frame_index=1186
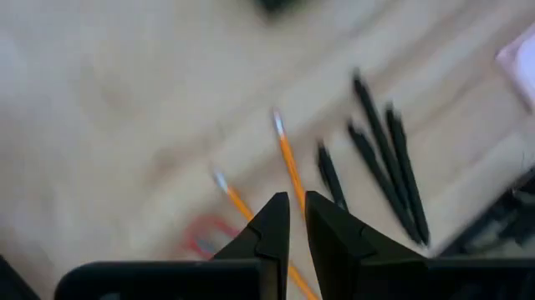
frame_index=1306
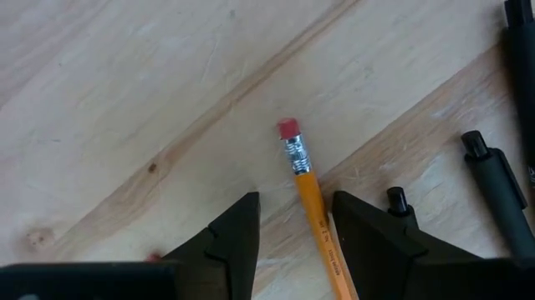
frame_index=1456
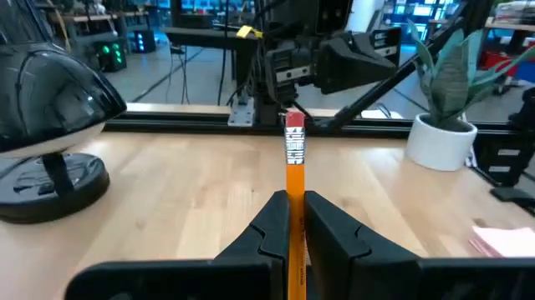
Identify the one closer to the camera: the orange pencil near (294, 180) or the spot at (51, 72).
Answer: The orange pencil near (294, 180).
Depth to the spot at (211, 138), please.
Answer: Roughly 54.6 cm.
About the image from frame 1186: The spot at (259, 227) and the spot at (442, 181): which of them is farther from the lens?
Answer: The spot at (442, 181).
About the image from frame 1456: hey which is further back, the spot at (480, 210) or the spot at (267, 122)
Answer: The spot at (267, 122).
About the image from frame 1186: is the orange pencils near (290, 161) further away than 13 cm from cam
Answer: Yep.
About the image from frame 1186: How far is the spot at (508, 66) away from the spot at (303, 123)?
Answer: Roughly 22.2 cm.
